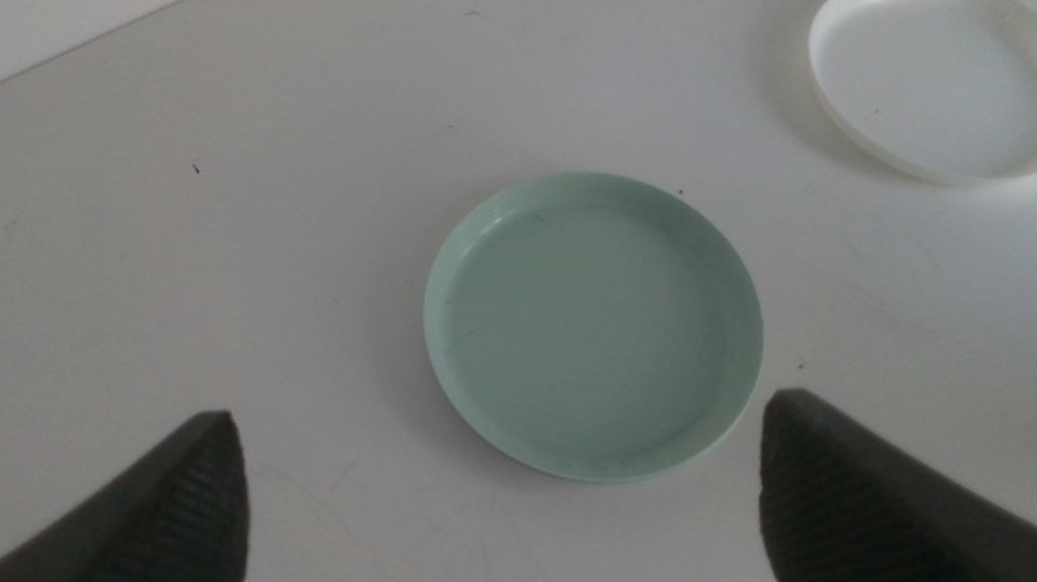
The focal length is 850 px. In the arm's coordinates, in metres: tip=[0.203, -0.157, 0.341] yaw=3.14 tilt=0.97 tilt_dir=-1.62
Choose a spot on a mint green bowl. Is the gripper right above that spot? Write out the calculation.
Mint green bowl: at (594, 320)
Spot straight below the gripper: below the picture
Offset right in the picture ≈ 0.080 m
Offset up in the picture ≈ 0.207 m
Picture right, in the arm's axes = (cos(yaw), sin(yaw)) = (cos(3.14), sin(3.14)) = (-1.000, 0.002)
Picture up, in the arm's axes = (-sin(yaw), cos(yaw)) = (-0.002, -1.000)
Move = offset right × picture right + offset up × picture up = 0.080 × (-1.000, 0.002) + 0.207 × (-0.002, -1.000) = (-0.080, -0.207) m
Goal = tip + move = (0.203, -0.157) + (-0.080, -0.207) = (0.123, -0.364) m
Length of the move = √((-0.080)² + (-0.207)²) = 0.222 m
Lined up (within 0.02 m)? 0.222 ≥ 0.02, so no
